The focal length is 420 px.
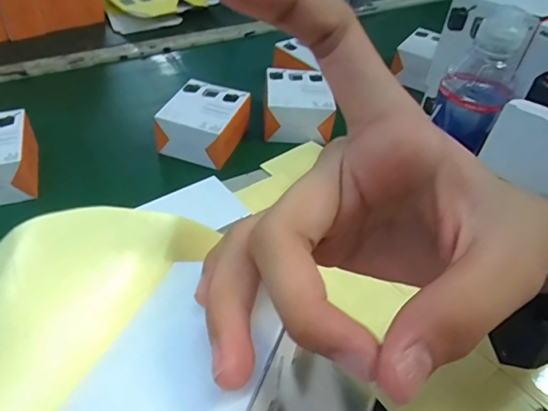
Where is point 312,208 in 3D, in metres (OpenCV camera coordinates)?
(0.012, 0.001, 0.134)

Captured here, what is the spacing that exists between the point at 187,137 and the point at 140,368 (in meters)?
0.46

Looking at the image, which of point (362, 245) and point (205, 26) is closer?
point (362, 245)

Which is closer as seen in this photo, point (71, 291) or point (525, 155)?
point (71, 291)

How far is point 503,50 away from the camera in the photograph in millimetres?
427

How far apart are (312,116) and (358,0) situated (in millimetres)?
708

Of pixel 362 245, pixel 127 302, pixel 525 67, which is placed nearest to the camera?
pixel 127 302

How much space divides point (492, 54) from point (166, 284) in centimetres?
40.9

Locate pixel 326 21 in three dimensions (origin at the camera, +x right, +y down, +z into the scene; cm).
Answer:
(1.5, -5.5, 12.8)

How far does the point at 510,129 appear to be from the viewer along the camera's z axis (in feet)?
1.47

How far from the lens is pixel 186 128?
56.0 cm

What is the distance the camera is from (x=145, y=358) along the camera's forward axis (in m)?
0.14

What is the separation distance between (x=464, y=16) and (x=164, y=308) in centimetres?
49.6

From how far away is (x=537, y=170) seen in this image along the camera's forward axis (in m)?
0.48

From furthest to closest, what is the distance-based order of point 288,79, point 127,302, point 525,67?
1. point 288,79
2. point 525,67
3. point 127,302

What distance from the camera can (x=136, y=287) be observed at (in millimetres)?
160

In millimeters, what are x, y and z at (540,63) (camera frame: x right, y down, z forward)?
(258, -139, 435)

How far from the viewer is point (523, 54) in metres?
0.44

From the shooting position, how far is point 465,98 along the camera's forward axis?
44.4 centimetres

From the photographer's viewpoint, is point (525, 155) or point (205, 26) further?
point (205, 26)

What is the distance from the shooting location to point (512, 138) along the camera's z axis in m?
0.46

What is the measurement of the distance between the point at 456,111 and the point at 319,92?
223mm

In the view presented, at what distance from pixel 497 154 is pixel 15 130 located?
57.9 cm
